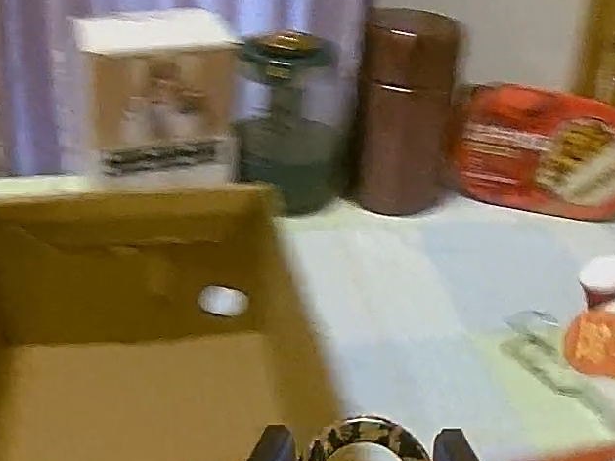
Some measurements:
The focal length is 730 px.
width across the brown canister (centimeters) ... 9.4
the brown canister end-to-end length (centimeters) ... 20.9
closest to lens, the brown canister or the cardboard box at pixel (73, 356) ... cardboard box
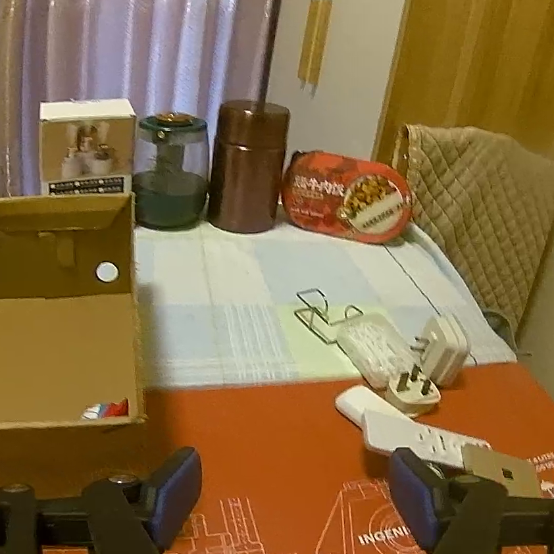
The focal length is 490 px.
width across the red meal pack (centimeters) ... 12.8
the red meal pack end-to-end length (centimeters) ... 21.0
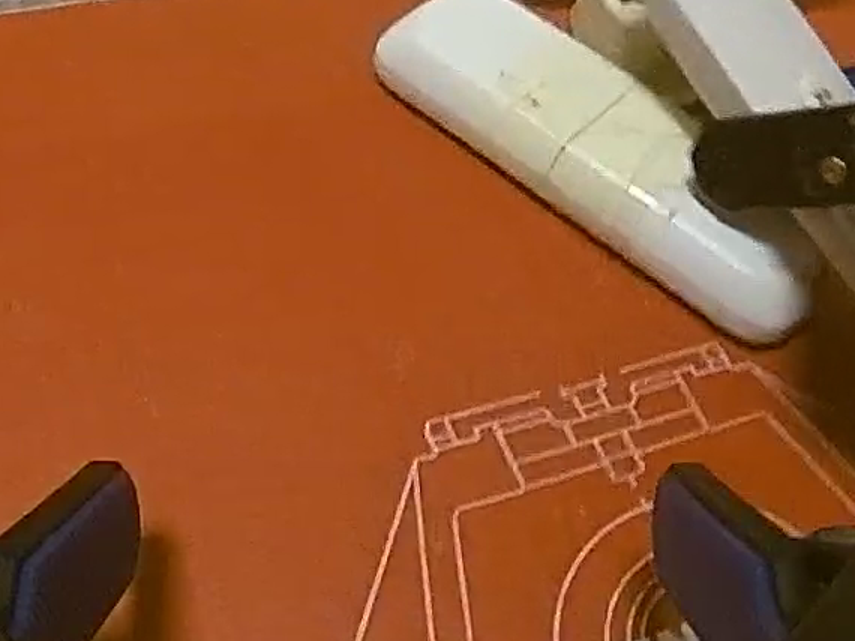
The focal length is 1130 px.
the white taped remote at pixel (533, 98) end-to-end length (centimeters) ... 11.1
